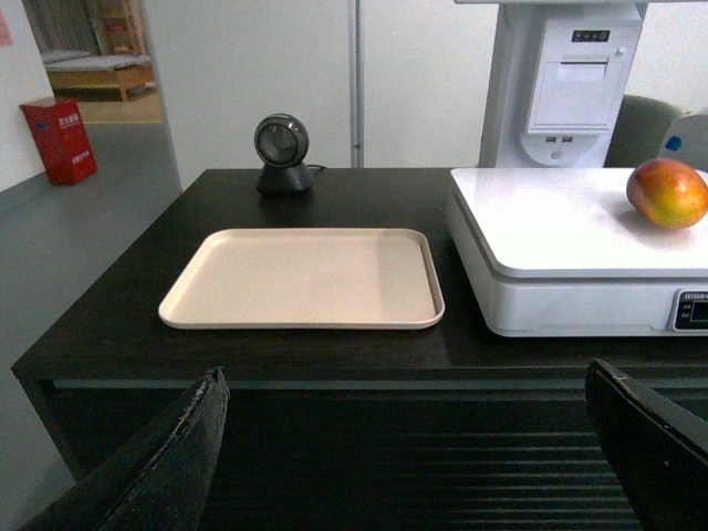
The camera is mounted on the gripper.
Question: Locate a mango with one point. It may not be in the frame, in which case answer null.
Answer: [666, 193]

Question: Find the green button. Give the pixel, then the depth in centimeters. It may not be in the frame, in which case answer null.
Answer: null

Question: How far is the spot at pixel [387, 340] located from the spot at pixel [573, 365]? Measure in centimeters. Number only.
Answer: 17.0

